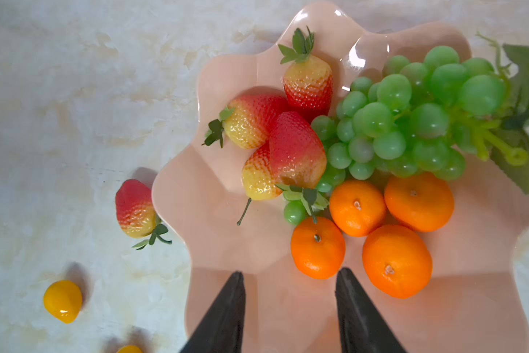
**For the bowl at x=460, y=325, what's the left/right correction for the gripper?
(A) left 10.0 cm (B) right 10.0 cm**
(B)

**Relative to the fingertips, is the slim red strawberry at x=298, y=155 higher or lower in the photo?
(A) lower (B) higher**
(B)

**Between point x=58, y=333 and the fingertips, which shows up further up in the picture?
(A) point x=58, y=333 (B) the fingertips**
(B)

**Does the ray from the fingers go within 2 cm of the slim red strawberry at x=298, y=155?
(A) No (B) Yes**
(B)

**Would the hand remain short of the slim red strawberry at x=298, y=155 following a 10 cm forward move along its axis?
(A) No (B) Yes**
(A)

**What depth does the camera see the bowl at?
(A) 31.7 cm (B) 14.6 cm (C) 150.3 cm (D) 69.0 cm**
(B)

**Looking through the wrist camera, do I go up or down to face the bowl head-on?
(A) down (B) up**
(A)

